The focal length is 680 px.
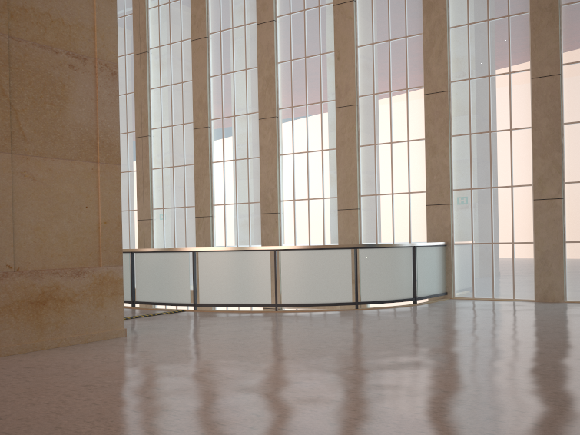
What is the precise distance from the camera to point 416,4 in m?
22.0

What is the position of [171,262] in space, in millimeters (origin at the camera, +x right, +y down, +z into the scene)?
(-3365, 1283, 19340)

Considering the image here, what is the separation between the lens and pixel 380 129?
22648 mm

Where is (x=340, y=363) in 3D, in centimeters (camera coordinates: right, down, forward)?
(77, 223, 1024)

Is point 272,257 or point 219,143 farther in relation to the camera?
point 219,143

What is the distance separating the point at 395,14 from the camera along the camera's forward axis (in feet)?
73.6

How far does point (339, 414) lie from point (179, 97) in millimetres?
22393

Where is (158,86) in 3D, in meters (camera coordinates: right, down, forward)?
(-5.46, -5.43, 28.59)

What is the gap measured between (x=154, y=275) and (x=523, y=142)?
37.5ft

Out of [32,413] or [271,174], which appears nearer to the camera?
[32,413]

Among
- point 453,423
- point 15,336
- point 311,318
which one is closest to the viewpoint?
point 453,423

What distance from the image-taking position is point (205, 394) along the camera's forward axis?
8341 mm

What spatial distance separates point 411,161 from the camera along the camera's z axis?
22.0m

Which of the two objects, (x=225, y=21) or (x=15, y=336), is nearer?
(x=15, y=336)

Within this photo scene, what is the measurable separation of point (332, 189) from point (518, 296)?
23.9ft

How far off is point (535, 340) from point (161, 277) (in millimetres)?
10979

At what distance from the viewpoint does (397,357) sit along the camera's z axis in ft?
35.0

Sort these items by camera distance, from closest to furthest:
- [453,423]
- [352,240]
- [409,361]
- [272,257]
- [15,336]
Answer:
[453,423] → [409,361] → [15,336] → [352,240] → [272,257]

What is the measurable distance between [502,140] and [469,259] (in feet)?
12.2

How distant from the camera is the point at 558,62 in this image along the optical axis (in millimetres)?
19336

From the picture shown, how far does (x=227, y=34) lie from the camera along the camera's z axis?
26.5m

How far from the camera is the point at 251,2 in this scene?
84.8ft

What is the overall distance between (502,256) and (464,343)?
29.5 feet
